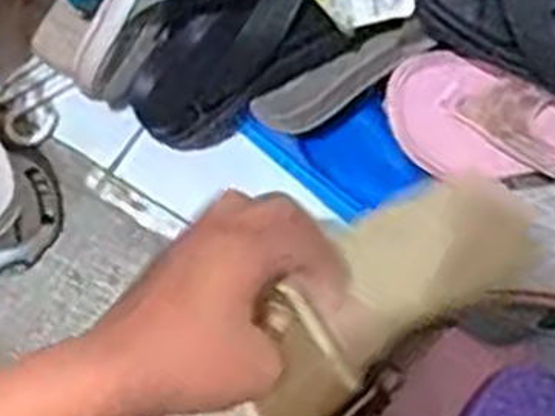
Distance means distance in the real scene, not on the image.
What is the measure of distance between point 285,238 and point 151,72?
26.4cm

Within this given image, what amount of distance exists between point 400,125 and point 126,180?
0.693 feet

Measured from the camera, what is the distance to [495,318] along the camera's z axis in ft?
2.379

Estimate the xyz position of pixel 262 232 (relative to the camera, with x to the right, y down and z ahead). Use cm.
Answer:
(-0.8, 1.2, 51.7)

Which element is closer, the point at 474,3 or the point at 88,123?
the point at 474,3

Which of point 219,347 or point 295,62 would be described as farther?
point 295,62

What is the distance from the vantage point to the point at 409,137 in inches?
28.37

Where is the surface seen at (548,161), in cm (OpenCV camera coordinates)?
(17.7, -3.0, 70.6)

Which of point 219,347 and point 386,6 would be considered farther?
point 386,6

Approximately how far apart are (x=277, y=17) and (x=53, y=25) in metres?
0.203

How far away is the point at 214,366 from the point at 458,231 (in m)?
0.172

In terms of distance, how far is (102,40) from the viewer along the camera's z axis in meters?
0.706

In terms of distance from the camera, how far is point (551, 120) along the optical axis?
2.398ft

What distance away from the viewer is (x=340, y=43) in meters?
0.707

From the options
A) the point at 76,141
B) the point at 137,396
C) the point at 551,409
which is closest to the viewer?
the point at 137,396

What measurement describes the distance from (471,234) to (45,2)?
416mm

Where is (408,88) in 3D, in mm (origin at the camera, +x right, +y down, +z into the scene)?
(86, -80, 709)

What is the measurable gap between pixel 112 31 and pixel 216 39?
0.251 feet

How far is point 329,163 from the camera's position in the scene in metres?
0.816

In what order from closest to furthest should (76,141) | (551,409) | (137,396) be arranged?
(137,396) < (551,409) < (76,141)

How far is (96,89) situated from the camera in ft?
2.399

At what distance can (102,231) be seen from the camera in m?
0.778

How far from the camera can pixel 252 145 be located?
32.65 inches
